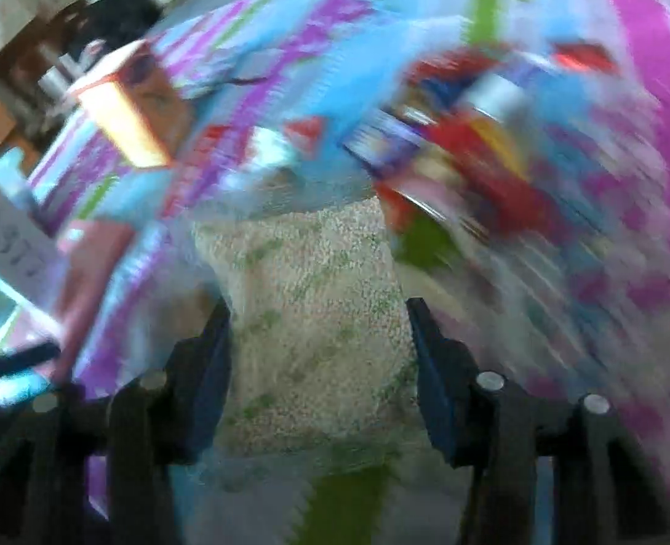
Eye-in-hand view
Of the spot at <571, 380> and the spot at <437, 154>, the shallower in depth is the spot at <571, 380>.
The range from the camera to the spot at <58, 334> is two hundred seventy-five millimetres.
With the spot at <480, 311> set to zero depth, the spot at <72, 68> sits at one thousand sixty-one millimetres.
Measured in 3D, the distance from the spot at <85, 198> to the spot at <437, 154> is four hundred sixty-one millimetres.
The estimated depth of the spot at <574, 238> from the camera is one hundred seventy-nine millimetres.
